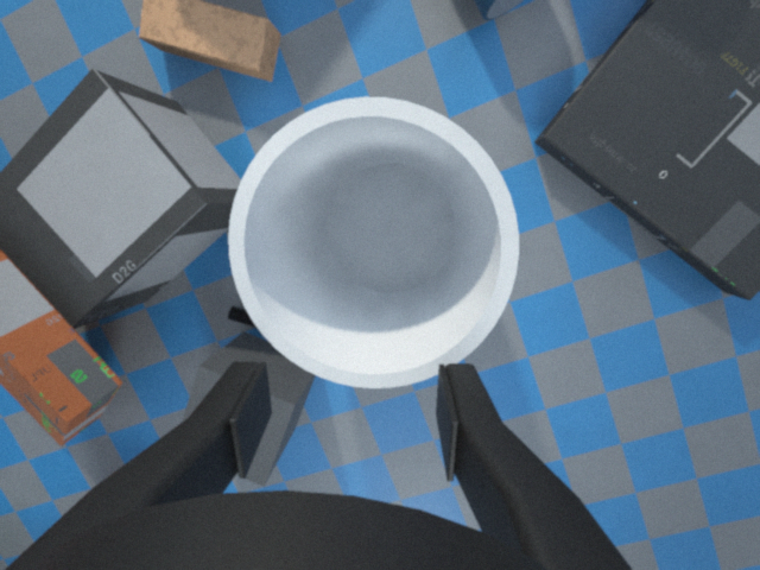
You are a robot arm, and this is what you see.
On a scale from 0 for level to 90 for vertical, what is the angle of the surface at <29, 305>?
57 deg
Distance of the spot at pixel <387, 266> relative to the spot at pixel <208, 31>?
13 centimeters
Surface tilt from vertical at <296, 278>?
4 deg
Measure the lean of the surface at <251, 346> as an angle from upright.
0 deg
